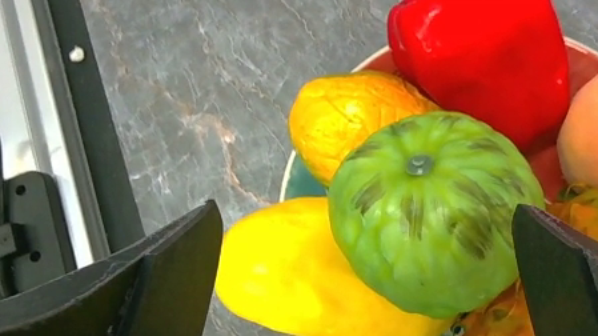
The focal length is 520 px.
**Question:** Facing the lens head-on, would the red pepper at (474, 39) be off to your left or right?
[1] left
[2] right
**Answer:** [1] left

**Question:** Printing this photo line by line beginning at the top, would the red pepper at (474, 39) start printing earlier than the green fruit at (424, 199)?
[1] no
[2] yes
**Answer:** [2] yes

**Question:** Suppose someone pokes the green fruit at (424, 199) so it slides right in the picture; does it go away from the centre or toward the centre of the frame?
[1] toward the centre
[2] away from the centre
**Answer:** [2] away from the centre

